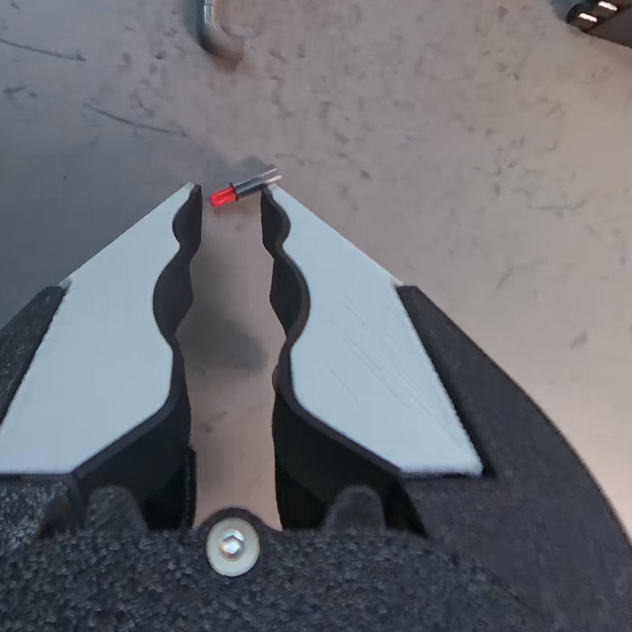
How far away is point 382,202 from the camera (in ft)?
0.559

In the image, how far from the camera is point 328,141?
16.2cm

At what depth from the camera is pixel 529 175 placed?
0.623ft

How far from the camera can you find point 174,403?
0.072 meters

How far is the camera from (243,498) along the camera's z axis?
160 millimetres

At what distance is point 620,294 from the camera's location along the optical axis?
20.5cm

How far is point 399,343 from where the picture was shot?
0.087 m

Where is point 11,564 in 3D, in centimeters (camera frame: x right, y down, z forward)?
(-3.3, 2.6, 5.0)

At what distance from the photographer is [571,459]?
0.247 ft

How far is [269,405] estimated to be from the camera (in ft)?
0.528

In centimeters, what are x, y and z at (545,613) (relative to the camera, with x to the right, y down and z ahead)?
(2.1, 2.8, 5.7)
